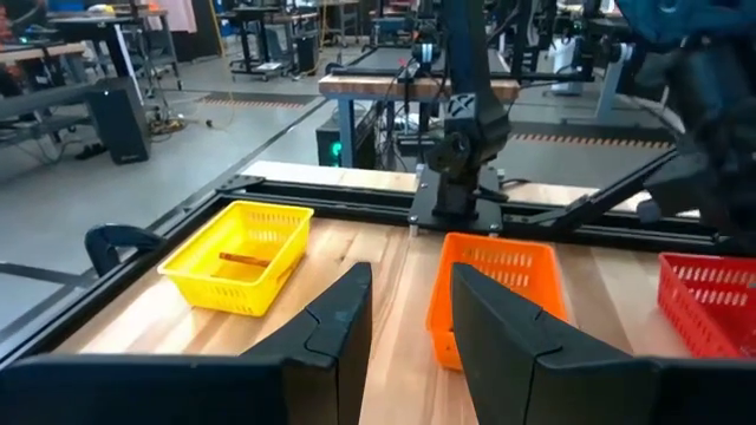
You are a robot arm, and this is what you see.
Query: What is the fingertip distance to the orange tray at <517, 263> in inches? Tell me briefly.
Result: Around 13.5 in to the orange tray at <517, 263>.
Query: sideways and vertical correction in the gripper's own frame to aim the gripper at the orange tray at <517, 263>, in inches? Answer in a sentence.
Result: Shift 5.5 in right and 5.4 in down.
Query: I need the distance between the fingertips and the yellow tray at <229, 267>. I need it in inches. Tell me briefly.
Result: 16.0 in in a straight line.
